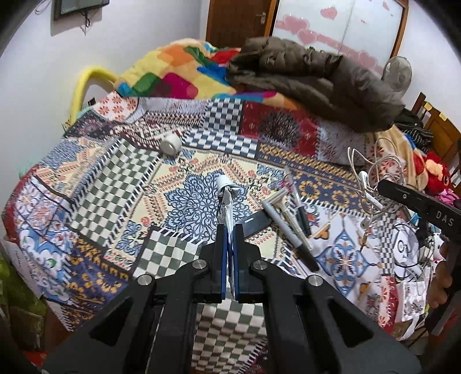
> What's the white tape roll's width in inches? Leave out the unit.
1.6
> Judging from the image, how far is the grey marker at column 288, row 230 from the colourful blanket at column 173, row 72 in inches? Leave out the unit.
22.1
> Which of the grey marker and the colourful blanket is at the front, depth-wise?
grey marker
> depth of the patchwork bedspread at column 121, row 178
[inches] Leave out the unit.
10.5
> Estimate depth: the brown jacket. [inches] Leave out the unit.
13.7
